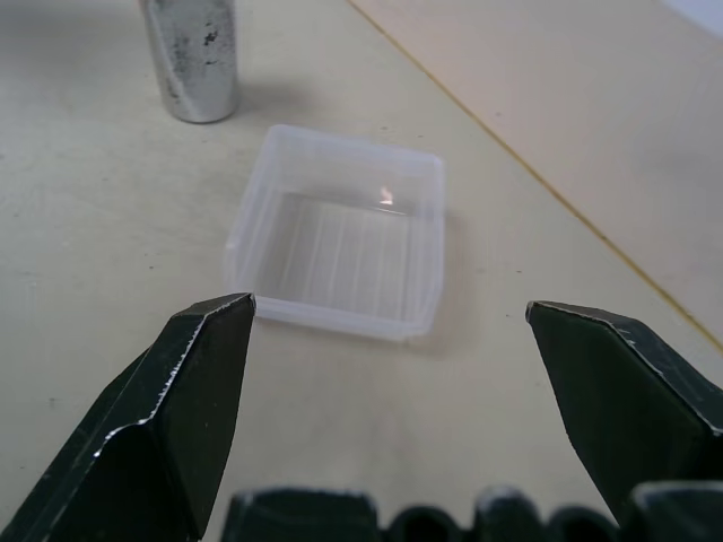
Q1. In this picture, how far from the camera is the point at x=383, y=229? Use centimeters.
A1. 28.1 cm

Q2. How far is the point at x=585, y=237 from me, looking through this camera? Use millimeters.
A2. 302 mm

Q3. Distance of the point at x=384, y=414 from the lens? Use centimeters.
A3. 20.3 cm

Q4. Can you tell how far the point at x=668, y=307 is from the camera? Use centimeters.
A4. 27.1 cm

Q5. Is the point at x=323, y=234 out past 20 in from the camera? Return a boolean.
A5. False

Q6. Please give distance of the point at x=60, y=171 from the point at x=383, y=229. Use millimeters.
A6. 199 mm

